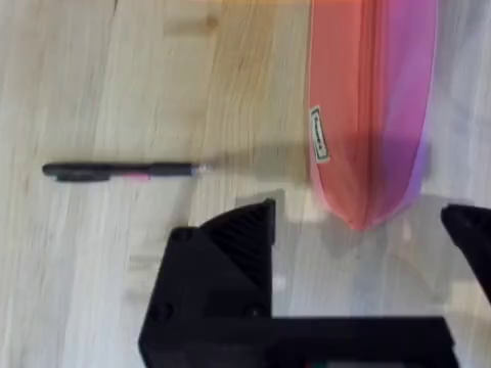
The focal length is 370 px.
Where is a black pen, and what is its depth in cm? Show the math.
Pixel: (68, 172)
Edge pixels: (43, 172), (203, 172)
Size in pixels = 203 - 43 = 160 px
True size ≈ 13.3 cm
Depth = focal length · true size / size in pixels = 370 · 13.3 / 160 = 30.8 cm
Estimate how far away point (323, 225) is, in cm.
29.5
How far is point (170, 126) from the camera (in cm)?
30.8
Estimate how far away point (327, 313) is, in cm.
29.3
